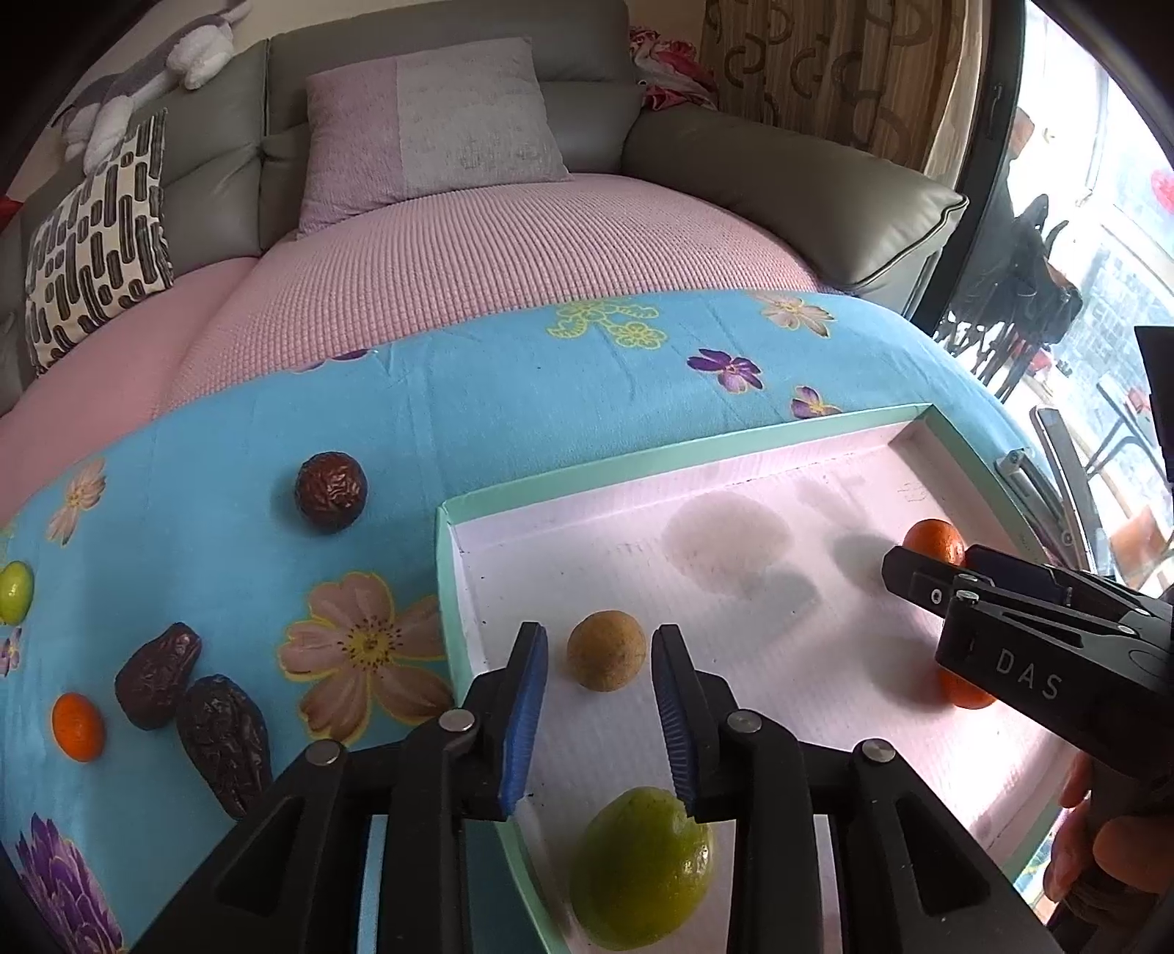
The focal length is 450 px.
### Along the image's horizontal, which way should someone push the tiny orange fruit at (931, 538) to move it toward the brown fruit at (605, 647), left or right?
Left.

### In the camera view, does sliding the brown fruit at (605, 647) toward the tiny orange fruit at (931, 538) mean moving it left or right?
Right.

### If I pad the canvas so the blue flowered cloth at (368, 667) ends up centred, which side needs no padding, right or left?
Right.

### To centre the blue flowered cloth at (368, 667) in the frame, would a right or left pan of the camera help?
Left.

